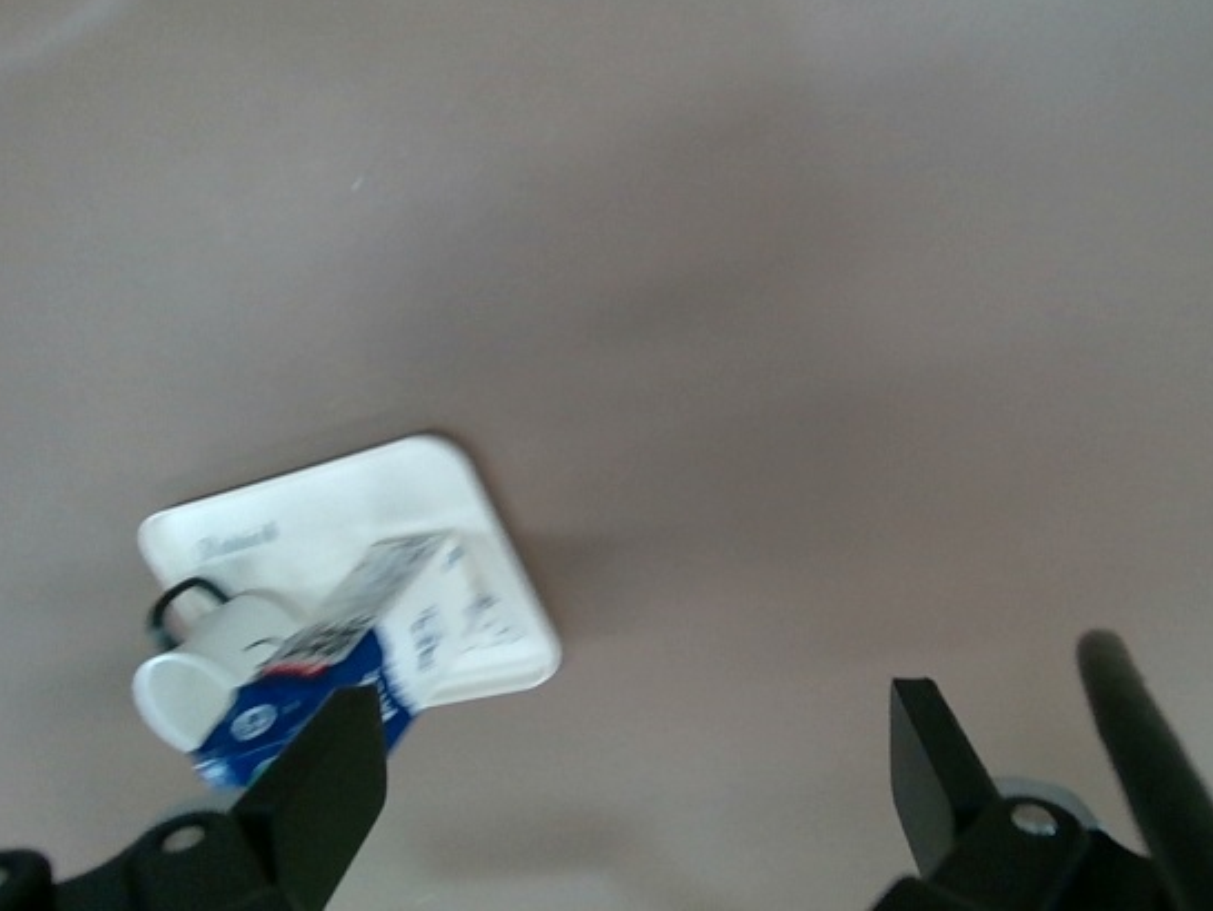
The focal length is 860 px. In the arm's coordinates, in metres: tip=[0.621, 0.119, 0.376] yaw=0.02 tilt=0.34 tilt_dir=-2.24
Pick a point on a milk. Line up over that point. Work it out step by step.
Milk: at (345, 658)
Spot straight below the gripper: (811, 248)
Offset right in the image ~ -0.253 m
Offset up in the image ~ -0.225 m
Image right, in the arm's axes = (cos(yaw), sin(yaw)) = (cos(0.02), sin(0.02)) = (1.000, 0.020)
Image up, in the arm's axes = (-sin(yaw), cos(yaw)) = (-0.020, 1.000)
Move = offset right * image right + offset up * image up = -0.253 * (1.000, 0.020) + (-0.225) * (-0.020, 1.000) = (-0.248, -0.230) m
Goal = tip + move = (0.621, 0.119) + (-0.248, -0.230) = (0.373, -0.111) m
Distance to move = sqrt((-0.248)**2 + (-0.230)**2) = 0.338 m
Lined up to begin with (within 0.02 m)? 0.338 >= 0.02, so no
